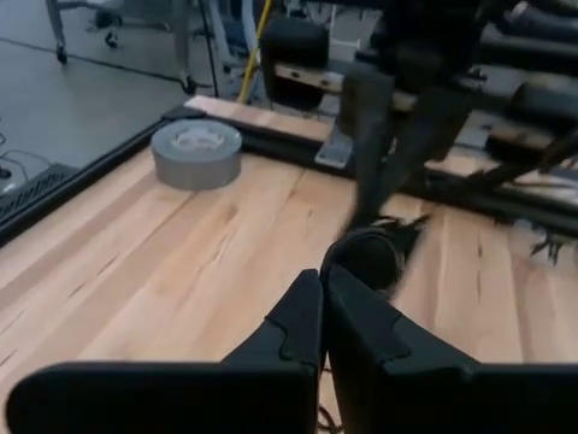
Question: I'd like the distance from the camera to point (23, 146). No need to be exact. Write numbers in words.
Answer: One thousand nine hundred forty millimetres.

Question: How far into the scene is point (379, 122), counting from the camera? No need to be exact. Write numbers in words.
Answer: Two hundred sixteen millimetres.

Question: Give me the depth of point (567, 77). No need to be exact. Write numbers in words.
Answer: Eight hundred thirty-three millimetres.

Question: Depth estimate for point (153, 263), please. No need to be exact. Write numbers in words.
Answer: Four hundred fifty-one millimetres.

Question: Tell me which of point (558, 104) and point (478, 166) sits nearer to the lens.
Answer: Point (558, 104).

